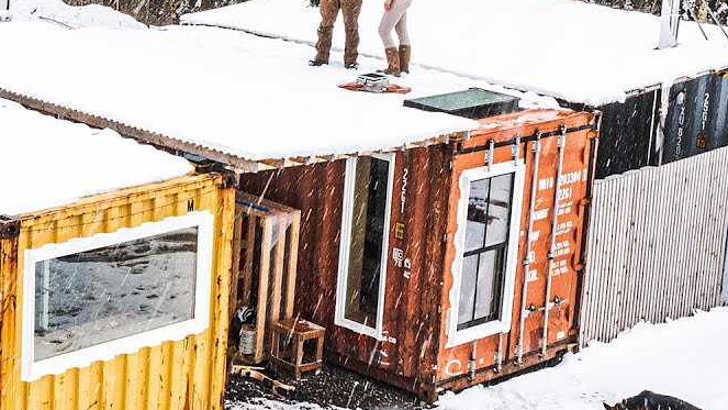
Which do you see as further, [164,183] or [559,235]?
[559,235]

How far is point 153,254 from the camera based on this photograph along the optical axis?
9.96 meters

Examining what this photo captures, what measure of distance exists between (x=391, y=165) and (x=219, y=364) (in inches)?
114

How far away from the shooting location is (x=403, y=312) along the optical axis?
1283cm

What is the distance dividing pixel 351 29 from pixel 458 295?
3.29 metres

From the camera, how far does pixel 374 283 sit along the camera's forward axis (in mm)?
13186

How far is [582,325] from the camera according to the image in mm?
14280

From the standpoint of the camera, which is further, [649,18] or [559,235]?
[649,18]

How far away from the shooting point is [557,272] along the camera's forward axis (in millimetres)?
13830

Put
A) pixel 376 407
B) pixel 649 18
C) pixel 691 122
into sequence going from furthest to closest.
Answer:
pixel 649 18
pixel 691 122
pixel 376 407

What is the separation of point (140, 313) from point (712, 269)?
815 cm

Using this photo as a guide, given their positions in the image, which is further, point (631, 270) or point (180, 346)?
point (631, 270)

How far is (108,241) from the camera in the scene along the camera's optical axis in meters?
9.47

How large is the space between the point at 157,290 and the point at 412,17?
8401 millimetres

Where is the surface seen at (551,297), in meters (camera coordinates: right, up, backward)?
(1.84, -0.91, -13.83)

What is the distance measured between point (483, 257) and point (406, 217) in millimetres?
935

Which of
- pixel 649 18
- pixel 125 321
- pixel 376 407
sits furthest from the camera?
pixel 649 18

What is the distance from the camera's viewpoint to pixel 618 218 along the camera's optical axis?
14334 millimetres

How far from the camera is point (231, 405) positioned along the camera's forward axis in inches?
486

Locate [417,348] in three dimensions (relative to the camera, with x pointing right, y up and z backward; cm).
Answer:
(49, -132, -1279)

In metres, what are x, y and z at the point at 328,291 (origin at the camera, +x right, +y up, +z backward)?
(-0.34, -0.83, -13.30)

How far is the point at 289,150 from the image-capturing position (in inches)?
414

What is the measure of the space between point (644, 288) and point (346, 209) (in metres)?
3.83
